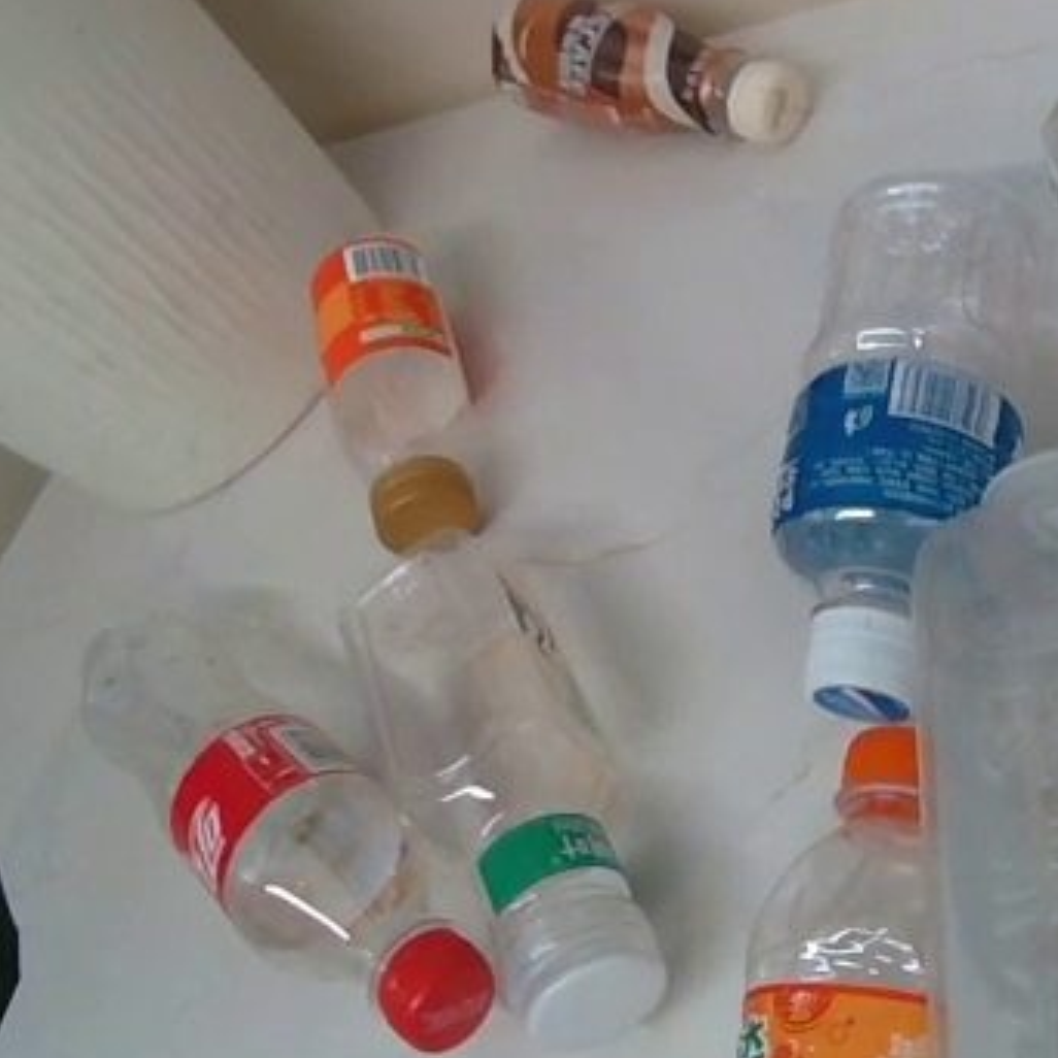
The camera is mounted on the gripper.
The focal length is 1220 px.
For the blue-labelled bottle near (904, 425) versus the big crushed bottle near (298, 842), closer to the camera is the blue-labelled bottle.
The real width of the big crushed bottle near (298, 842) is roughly 0.059 m.
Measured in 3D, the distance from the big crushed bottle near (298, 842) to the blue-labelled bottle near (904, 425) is 0.217 m.
